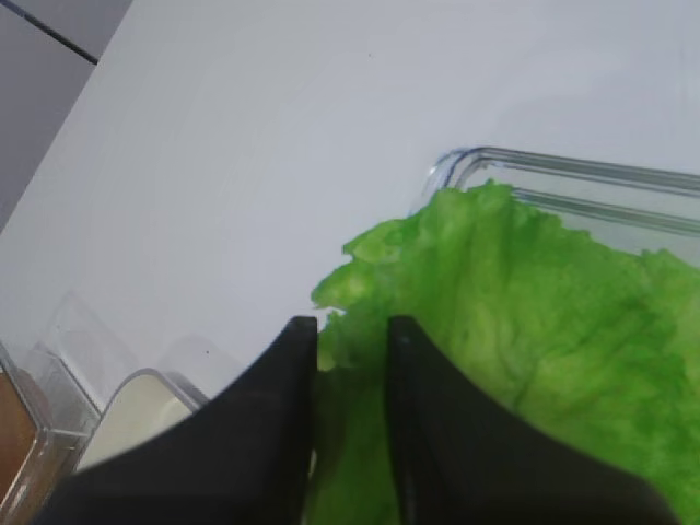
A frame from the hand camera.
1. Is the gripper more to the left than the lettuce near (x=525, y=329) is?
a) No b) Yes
b) Yes
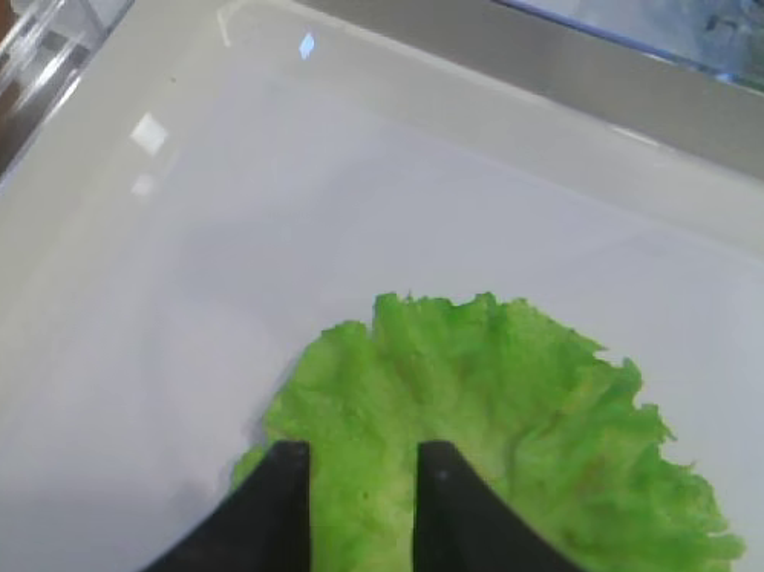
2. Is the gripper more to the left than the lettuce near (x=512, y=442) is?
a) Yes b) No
a) Yes
